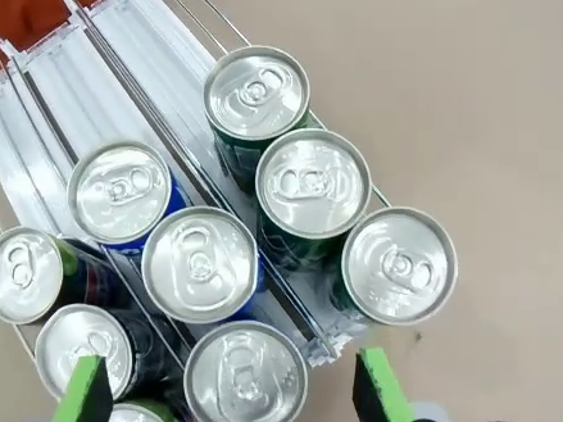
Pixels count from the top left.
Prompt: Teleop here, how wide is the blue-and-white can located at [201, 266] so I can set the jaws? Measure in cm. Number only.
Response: 5.1

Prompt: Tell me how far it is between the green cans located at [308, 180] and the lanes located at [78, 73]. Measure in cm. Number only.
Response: 27.5

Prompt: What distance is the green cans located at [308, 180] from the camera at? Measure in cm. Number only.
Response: 20.2

